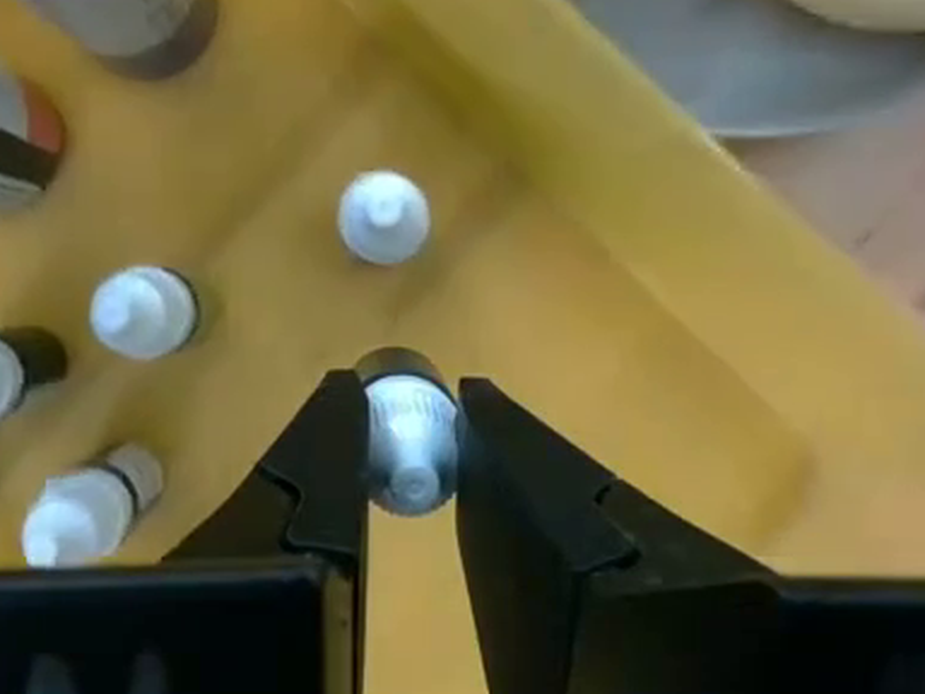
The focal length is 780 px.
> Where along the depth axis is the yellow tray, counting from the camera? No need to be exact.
From the lens, the yellow tray is about 7 in away.
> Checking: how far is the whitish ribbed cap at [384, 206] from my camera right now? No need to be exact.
In this image, the depth of the whitish ribbed cap at [384, 206] is roughly 5 in.
